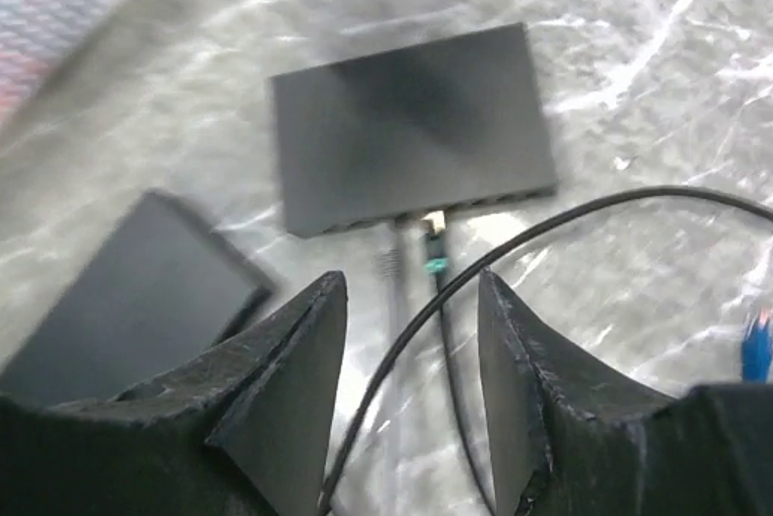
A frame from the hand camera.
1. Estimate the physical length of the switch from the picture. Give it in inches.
Approx. 6.2 in.
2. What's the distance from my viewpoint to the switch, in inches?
Approx. 13.4 in.
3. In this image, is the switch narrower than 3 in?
No.
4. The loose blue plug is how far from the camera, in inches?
Approx. 11.6 in.
